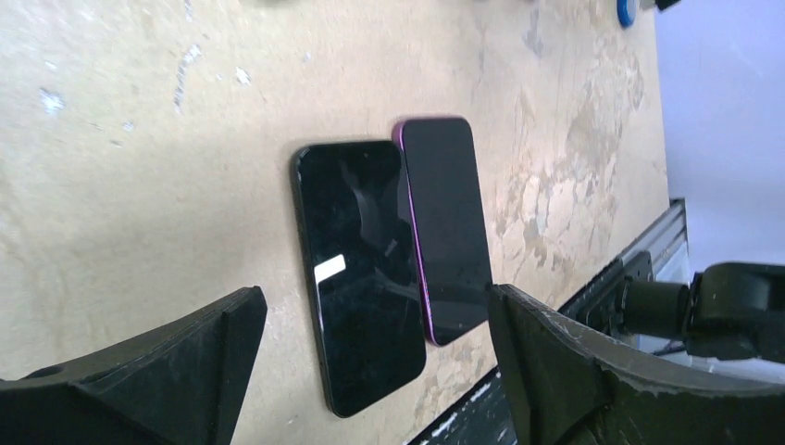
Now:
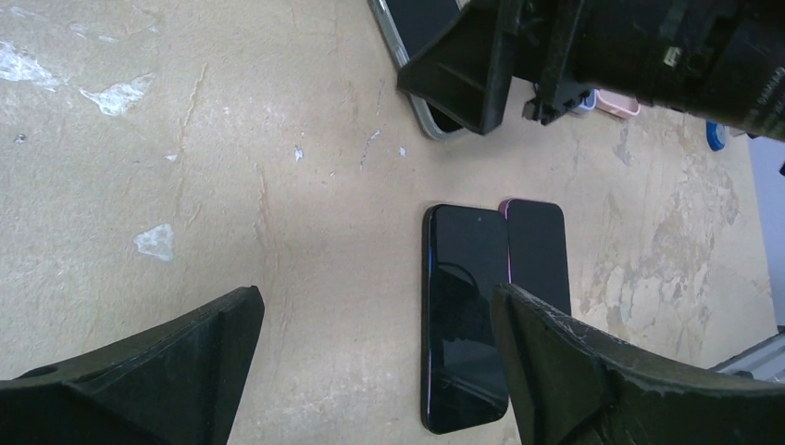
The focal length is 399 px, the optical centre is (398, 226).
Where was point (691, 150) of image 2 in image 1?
[603, 30]
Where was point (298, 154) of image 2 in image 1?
[52, 102]
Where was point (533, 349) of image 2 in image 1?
on the gripper
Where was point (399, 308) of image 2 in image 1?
[275, 289]
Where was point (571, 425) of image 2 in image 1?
on the gripper
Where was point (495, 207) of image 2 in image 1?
[386, 134]
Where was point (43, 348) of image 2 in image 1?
out of view
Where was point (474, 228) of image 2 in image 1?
[361, 167]
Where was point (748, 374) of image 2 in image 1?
[646, 252]
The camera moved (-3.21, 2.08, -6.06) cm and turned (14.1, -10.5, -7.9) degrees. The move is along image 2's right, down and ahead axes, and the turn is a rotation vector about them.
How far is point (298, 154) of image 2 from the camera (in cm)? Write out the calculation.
In image 1: (52, 102)
Lens distortion: small
Without the rotation = (52, 102) rotated by (-14.1, 10.5, 7.9) degrees = (187, 178)
Parallax in x = 187 - 298 = -111 px
Pixels from centre = 187 - 398 = -211 px
Depth = (focal length * move right - pixels from centre * move ahead) / parallax = (399 * (-3.21) - (-211) * (-6.06)) / (-111) = (-1280.79 - 1278.66) / (-111) = -2559.45 / (-111) = 23.1 cm
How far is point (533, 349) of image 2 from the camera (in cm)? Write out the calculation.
In image 1: it moves with the camera, so can't triangulate
Depth by eye ≈ 10.9 cm
